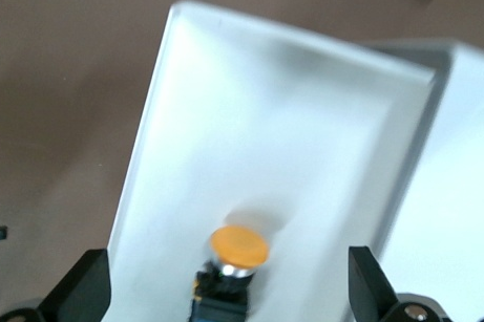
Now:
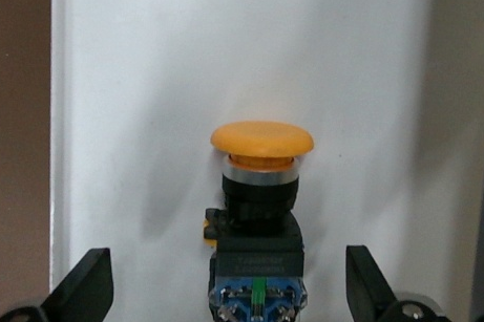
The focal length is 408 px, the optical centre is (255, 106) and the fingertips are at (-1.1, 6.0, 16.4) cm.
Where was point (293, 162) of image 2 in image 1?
[253, 267]
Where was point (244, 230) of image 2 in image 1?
[217, 296]
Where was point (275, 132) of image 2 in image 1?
[247, 246]
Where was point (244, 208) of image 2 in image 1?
[219, 285]
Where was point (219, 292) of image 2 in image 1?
out of view
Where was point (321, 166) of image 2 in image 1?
[268, 264]
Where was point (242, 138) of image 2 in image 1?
[228, 247]
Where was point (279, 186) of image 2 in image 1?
[242, 277]
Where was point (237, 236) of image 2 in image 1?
[212, 298]
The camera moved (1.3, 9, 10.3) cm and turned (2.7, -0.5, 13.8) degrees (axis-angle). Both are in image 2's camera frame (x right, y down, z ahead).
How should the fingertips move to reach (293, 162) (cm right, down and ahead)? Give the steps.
Same point in image 1: (253, 267)
Lens distortion: small
Without the rotation = (253, 267) rotated by (-2.7, 0.5, -13.8) degrees = (298, 285)
Disparity in y = 285 - 162 = 123 px
Pixels from centre = 285 - 106 = 179 px
Depth = (focal length * move down - pixels from centre * move ahead) / disparity = (408 * 9 - 179 * 10.3) / 123 = (3672 - 1843.7) / 123 = 1828.3 / 123 = 14.9 cm
Right of the camera = (x - centre x) * depth / focal length = (293 - 255) * 14.9 / 408 = 1.4 cm
Down from the camera = (y - centre y) * depth / focal length = (162 - 106) * 14.9 / 408 = 2.0 cm
Offset = (right, down, depth) - fingertips = (1.4, 2.0, 14.9) - (-1.1, 6.0, 16.4) = (2.5, -4.0, -1.5) cm
Between the fingers? no
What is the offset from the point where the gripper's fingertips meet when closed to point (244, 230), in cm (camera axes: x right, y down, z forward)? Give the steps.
Same point in image 1: (217, 296)
Lens distortion: small
Without the rotation = (217, 296) rotated by (-2.7, 0.5, -13.8) degrees = (270, 323)
Disparity in y = 323 - 230 = 93 px
Pixels from centre = 323 - 106 = 217 px
Depth = (focal length * move down - pixels from centre * move ahead) / disparity = (408 * 9 - 217 * 10.3) / 93 = (3672 - 2235.1) / 93 = 1436.9 / 93 = 15.5 cm
Right of the camera = (x - centre x) * depth / focal length = (244 - 255) * 15.5 / 408 = -0.4 cm
Down from the camera = (y - centre y) * depth / focal length = (230 - 106) * 15.5 / 408 = 4.7 cm
Offset = (right, down, depth) - fingertips = (-0.4, 4.7, 15.5) - (-1.1, 6.0, 16.4) = (0.7, -1.3, -0.9) cm
Between the fingers? maybe
